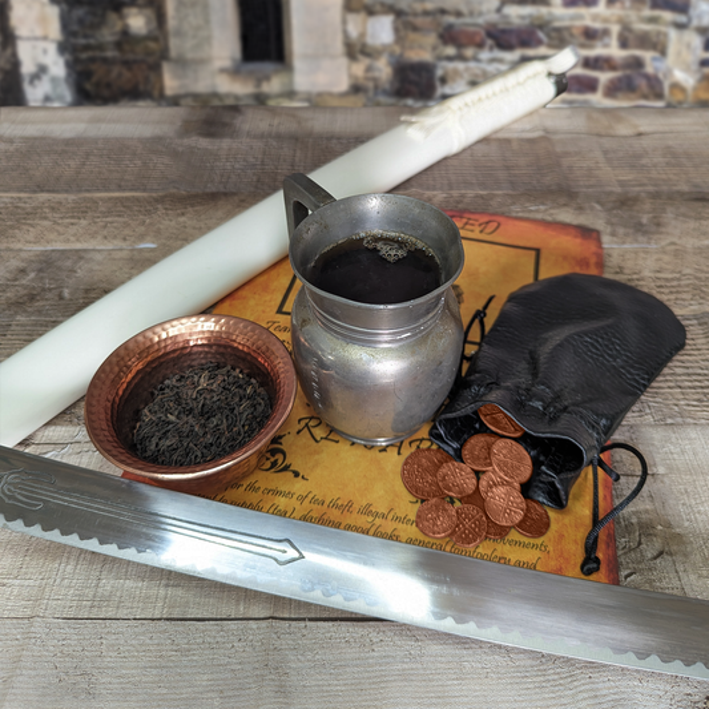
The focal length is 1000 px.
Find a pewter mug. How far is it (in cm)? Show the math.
Location: (371, 339)
Edge pixels: (353, 198), (393, 440)
Apparent size = sqrt((393 - 353)^2 + (440 - 198)^2) = 245 px
True size: about 11.9 cm
Distance = focal length * true size / apparent size = 1000 * 11.9 / 245 = 48.6 cm
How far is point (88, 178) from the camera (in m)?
0.709
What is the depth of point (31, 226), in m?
0.668
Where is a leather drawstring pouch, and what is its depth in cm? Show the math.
Location: (566, 381)
Edge pixels: (523, 492), (619, 282)
Apparent size = sqrt((619 - 523)^2 + (492 - 282)^2) = 231 px
True size: about 12.5 cm
Distance = focal length * true size / apparent size = 1000 * 12.5 / 231 = 54.1 cm
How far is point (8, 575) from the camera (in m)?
0.481
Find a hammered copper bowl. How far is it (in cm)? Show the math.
Location: (168, 361)
Edge pixels: (88, 430), (290, 358)
Apparent size = sqrt((290 - 88)^2 + (430 - 358)^2) = 214 px
True size: about 10.9 cm
Distance = focal length * true size / apparent size = 1000 * 10.9 / 214 = 50.9 cm
